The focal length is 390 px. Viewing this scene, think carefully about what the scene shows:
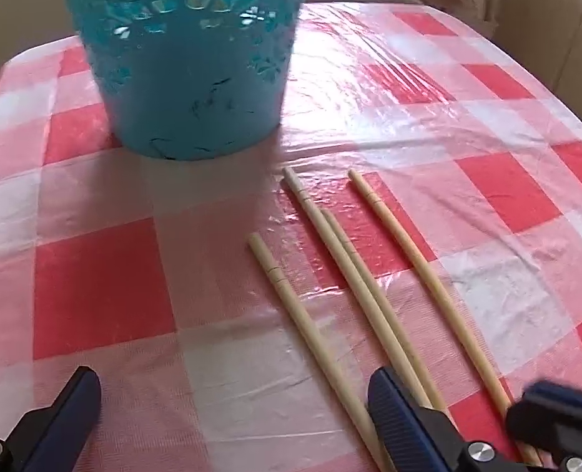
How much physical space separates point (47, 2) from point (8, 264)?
995 mm

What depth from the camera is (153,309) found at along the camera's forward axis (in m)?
0.130

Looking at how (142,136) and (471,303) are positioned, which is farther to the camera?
(142,136)

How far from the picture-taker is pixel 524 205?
19.1cm

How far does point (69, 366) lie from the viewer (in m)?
0.111

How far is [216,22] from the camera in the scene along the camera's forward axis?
0.130 metres

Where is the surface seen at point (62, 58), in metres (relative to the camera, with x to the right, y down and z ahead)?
(-0.183, -0.155, 0.257)

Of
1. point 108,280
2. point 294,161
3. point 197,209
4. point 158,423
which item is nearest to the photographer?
point 158,423

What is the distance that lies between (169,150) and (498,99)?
0.257 meters

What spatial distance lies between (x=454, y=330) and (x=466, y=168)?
10.7cm

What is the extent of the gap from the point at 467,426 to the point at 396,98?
0.203 m

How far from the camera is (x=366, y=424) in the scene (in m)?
0.111

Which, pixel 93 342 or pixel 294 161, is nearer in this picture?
pixel 93 342

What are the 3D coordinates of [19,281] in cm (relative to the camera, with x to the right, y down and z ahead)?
(-11.1, 1.7, 12.9)

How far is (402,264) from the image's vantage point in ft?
0.511

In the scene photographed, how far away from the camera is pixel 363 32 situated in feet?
1.034

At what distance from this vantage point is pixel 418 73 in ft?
0.888

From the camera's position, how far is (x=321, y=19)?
1.071ft

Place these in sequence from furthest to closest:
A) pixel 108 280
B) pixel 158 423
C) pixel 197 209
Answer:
pixel 197 209 > pixel 108 280 > pixel 158 423

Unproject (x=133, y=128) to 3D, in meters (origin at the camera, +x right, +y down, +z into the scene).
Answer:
(-0.074, -0.054, 0.171)

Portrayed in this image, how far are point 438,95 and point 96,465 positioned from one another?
0.291 metres

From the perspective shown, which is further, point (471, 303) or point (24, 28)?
point (24, 28)
